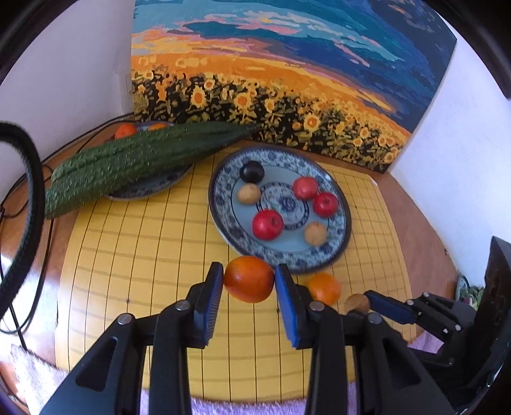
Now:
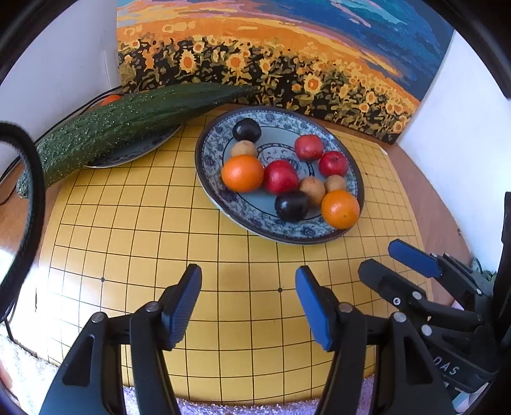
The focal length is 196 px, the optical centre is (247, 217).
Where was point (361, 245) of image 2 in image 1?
[347, 273]
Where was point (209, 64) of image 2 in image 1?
[218, 102]
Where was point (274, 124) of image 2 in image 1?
[275, 163]
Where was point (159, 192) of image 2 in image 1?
[176, 226]
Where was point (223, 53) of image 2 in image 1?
[231, 91]
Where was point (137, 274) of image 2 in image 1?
[159, 297]
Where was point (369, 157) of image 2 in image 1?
[360, 189]
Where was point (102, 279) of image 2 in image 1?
[127, 301]
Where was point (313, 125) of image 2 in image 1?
[310, 164]
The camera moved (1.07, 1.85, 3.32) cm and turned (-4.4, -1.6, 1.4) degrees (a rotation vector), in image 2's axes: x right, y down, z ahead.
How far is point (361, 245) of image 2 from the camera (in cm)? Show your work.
Match in image 1: (347, 273)
Lens distortion: too large to triangulate
Depth: about 17.1 cm
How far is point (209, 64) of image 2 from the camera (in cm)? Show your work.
Match in image 1: (218, 102)
Lens distortion: too large to triangulate
Depth: about 19.2 cm
